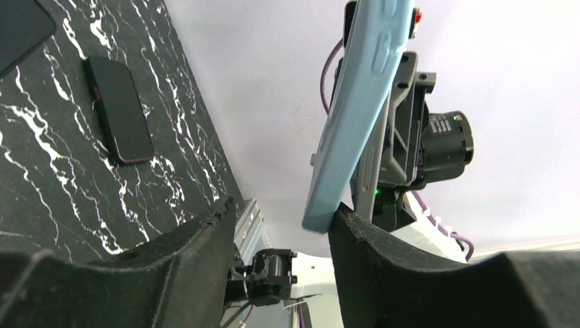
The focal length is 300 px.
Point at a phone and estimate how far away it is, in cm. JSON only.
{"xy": [117, 102], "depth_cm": 40.9}
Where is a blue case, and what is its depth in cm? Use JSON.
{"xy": [381, 22], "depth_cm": 8.0}
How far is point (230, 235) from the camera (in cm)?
13.2
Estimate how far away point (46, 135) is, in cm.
31.4
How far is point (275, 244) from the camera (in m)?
0.859
